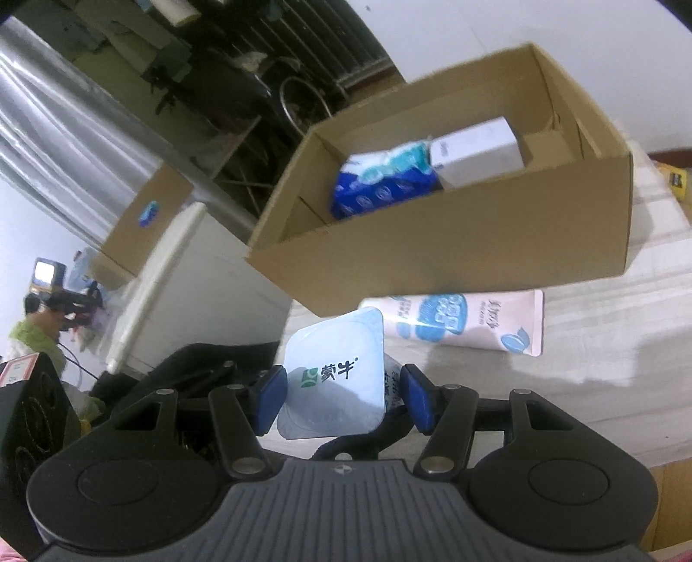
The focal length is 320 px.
Query: Range to pixel (x=599, y=221), in inches? Number only.
Result: 6
Query: what depth is pixel (x=195, y=313) at
Report lengths in inches. Number only.
Result: 24
Query: Pixel (x=373, y=231) or pixel (x=340, y=126), which one's closer?
Result: pixel (x=373, y=231)
Query: Between pixel (x=183, y=80) and pixel (x=480, y=297), which is nearer the lens?
Result: pixel (x=480, y=297)
Query: what's the real distance pixel (x=373, y=231) to pixel (x=480, y=297)
Report lengths in inches. Number only.
Result: 4
Query: How far from the camera would you say pixel (x=379, y=106) is, in inches? Number only.
Result: 13
Query: Pixel (x=195, y=313) to pixel (x=183, y=80), how far, in inches? Number only.
Result: 49
